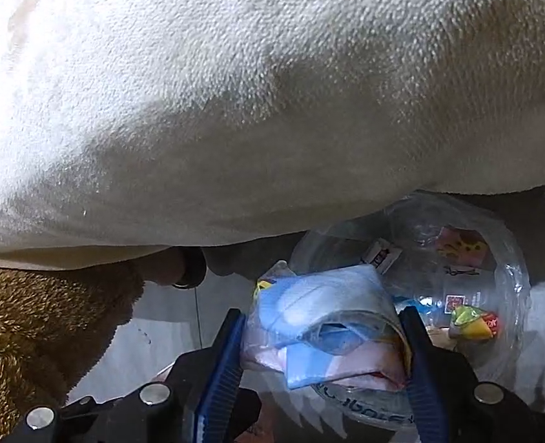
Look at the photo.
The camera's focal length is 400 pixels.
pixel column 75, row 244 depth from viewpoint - 0.24 m
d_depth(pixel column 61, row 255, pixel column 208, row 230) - 0.04 m
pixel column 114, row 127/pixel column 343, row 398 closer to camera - Pixel column 114, row 127
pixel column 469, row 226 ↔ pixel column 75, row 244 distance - 0.32 m
